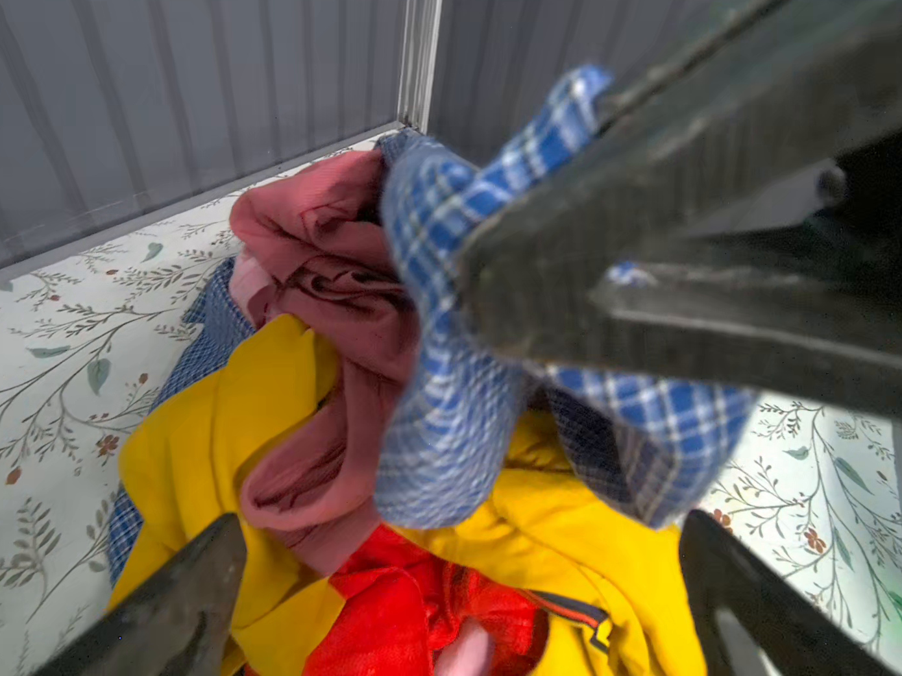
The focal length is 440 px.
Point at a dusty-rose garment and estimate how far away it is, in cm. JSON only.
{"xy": [315, 268], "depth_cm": 25.2}
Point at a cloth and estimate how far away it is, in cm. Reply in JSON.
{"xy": [544, 539], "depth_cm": 19.2}
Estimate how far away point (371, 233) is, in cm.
25.0
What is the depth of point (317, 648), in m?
0.20
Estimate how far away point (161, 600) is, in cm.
7.0
